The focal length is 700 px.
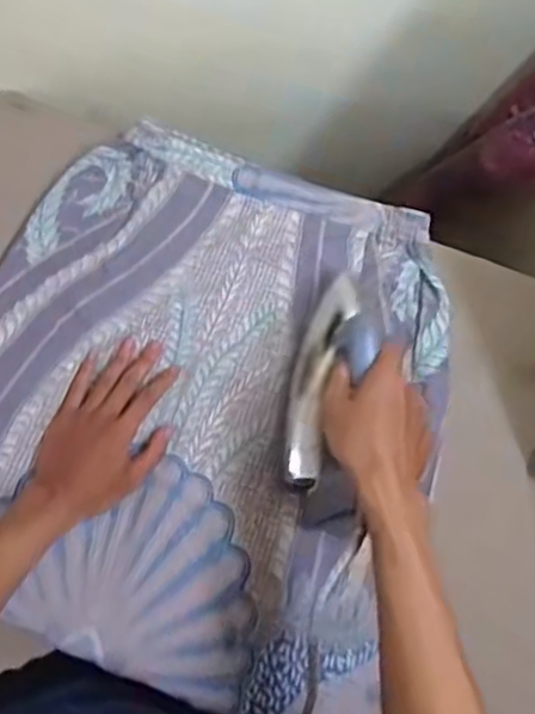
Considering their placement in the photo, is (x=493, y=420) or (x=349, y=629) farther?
(x=493, y=420)

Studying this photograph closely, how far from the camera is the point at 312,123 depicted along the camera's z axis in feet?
2.787

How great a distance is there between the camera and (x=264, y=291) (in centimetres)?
70.0

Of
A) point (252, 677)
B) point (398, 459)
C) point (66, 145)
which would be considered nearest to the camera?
point (398, 459)

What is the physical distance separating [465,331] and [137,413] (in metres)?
0.363

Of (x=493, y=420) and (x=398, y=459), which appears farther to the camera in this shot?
(x=493, y=420)

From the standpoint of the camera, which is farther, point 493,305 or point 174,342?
point 493,305

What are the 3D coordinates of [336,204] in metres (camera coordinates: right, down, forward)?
(0.067, -0.160, 0.720)

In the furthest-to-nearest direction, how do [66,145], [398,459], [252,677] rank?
[66,145] > [252,677] > [398,459]

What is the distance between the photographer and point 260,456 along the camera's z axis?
67.4cm

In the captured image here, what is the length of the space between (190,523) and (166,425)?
0.087 metres

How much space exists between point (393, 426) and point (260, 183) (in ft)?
1.004

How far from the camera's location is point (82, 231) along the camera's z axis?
2.249ft

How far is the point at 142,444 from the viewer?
2.149ft

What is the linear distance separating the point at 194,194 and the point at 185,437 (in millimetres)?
245

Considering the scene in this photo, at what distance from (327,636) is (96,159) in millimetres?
489

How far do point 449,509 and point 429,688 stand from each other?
1.135ft

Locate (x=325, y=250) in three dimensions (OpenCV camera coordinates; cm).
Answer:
(5.4, -11.1, 70.8)

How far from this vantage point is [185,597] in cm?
63.6

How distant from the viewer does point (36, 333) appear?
655mm

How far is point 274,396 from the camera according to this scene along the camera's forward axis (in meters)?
0.679

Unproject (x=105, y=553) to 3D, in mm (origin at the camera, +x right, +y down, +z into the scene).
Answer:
(-144, 165, 631)

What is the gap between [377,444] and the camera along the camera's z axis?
526 millimetres
